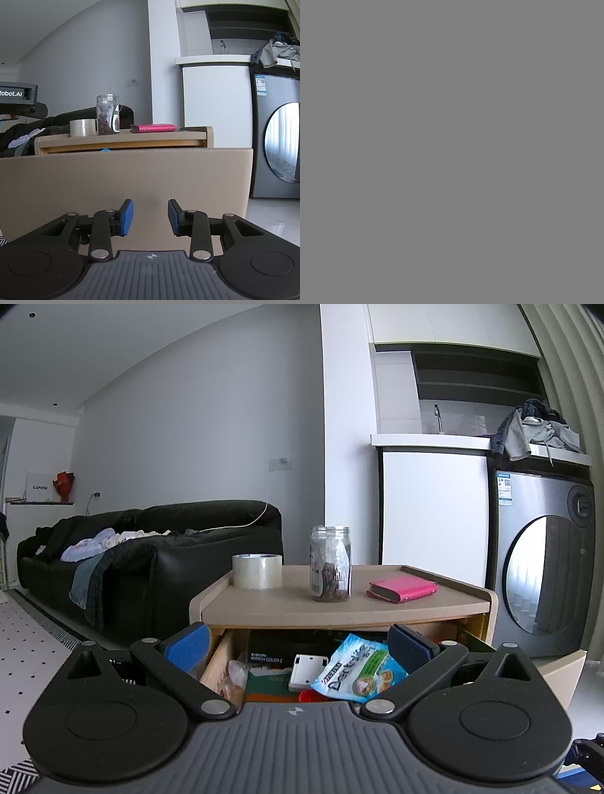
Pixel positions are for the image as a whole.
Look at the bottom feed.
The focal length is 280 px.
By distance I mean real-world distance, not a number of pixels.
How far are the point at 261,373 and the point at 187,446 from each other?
34.55 inches

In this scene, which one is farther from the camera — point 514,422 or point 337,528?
point 514,422

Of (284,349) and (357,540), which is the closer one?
(357,540)

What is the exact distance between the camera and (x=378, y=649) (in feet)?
1.019

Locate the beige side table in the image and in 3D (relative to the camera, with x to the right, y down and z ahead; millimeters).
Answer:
(265,606), at (-45, 68, 378)

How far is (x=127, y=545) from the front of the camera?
40.13 inches

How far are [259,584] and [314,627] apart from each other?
0.164 meters

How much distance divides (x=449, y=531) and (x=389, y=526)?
0.258 metres

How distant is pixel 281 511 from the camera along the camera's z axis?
191.0 centimetres

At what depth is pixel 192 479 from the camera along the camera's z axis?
215.7 cm

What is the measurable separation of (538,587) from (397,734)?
1.250m

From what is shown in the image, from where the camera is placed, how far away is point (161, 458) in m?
2.275

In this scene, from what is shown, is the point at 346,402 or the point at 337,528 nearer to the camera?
the point at 337,528

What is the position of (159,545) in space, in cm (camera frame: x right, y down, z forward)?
(-47.2, -3.7, 87.8)

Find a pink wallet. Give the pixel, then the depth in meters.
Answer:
[403,588], 0.390 meters

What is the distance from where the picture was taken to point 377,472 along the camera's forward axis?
121.8cm

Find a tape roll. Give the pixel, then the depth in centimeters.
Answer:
[258, 571], 48.8 centimeters

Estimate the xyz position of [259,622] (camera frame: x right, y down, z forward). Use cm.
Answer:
(-4.7, 8.2, 33.8)

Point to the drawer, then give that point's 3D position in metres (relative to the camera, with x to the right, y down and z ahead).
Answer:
[222, 654], at (-0.100, 0.133, 0.352)

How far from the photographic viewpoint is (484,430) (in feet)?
4.548

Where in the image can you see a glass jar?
(331, 563)

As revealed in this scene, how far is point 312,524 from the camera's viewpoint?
6.054ft
